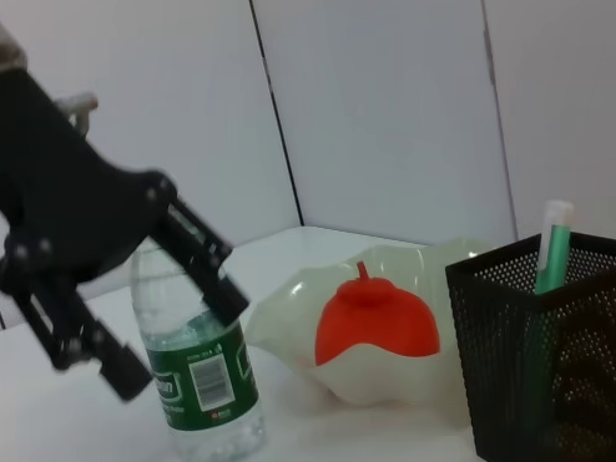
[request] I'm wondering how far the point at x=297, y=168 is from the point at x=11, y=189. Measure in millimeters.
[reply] ~714 mm
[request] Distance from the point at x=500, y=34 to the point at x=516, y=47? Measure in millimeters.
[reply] ~21 mm
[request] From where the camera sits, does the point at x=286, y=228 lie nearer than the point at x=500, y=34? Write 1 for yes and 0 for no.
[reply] 0
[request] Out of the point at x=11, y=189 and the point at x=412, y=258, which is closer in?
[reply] the point at x=11, y=189
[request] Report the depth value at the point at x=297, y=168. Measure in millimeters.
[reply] ~1019 mm
